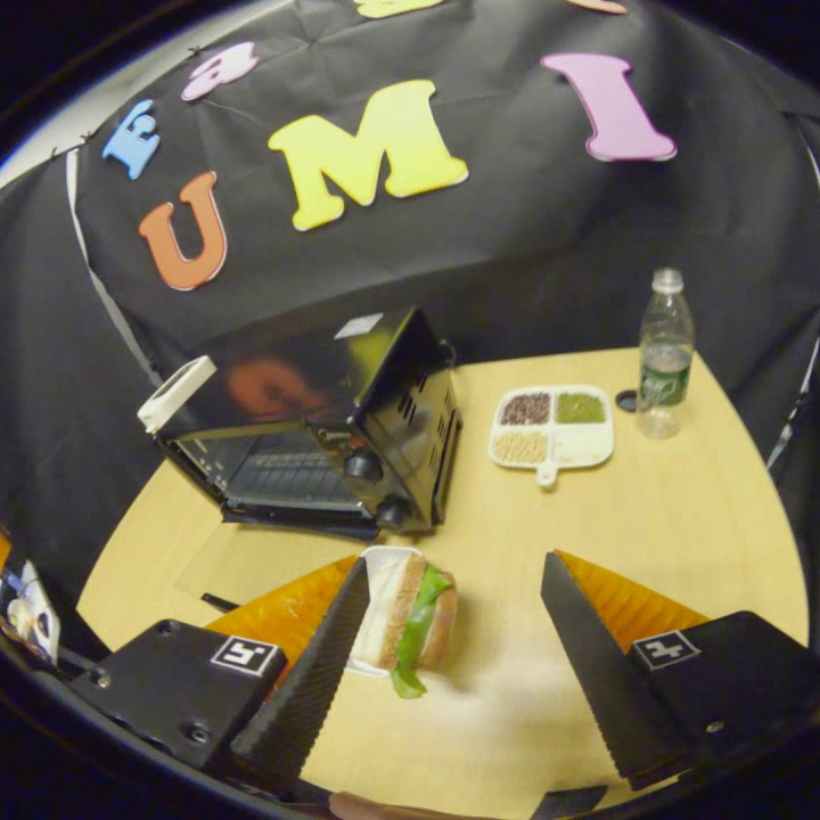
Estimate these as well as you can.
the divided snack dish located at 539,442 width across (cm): 16
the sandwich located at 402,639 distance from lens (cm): 21
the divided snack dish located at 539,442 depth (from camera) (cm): 45
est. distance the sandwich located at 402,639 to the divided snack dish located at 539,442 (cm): 31
